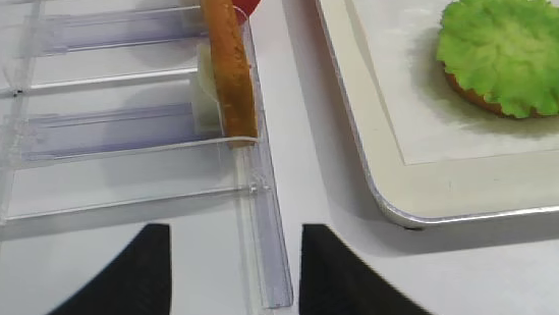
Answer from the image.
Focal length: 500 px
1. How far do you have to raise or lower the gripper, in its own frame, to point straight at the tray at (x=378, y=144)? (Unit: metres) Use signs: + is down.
0.051
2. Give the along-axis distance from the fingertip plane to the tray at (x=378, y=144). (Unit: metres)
0.206
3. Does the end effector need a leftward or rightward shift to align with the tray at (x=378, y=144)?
right
